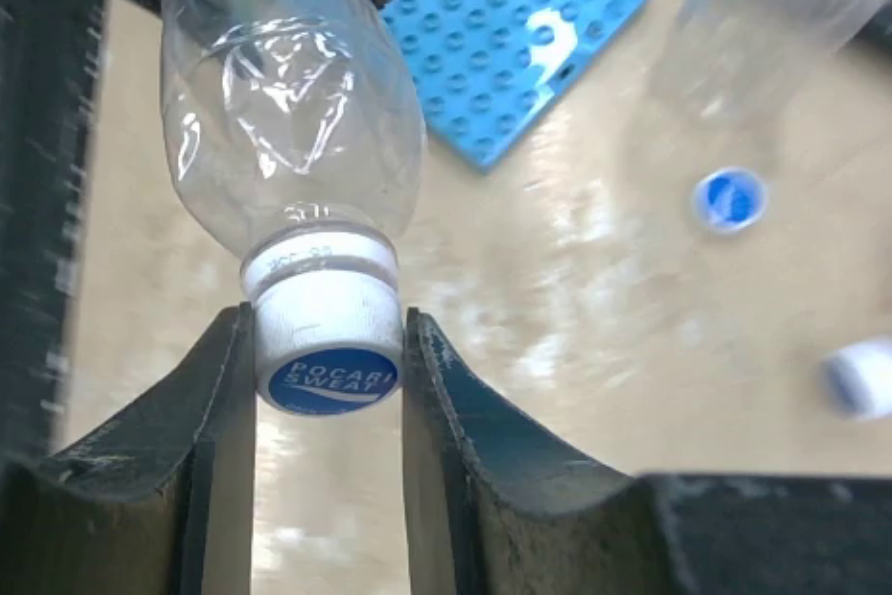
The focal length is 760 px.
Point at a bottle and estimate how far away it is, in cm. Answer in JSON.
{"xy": [292, 119], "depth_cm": 15.4}
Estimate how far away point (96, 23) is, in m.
0.426
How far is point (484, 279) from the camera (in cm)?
37.1
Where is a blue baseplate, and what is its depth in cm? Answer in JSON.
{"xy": [509, 0], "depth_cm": 37.9}
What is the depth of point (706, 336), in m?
0.351
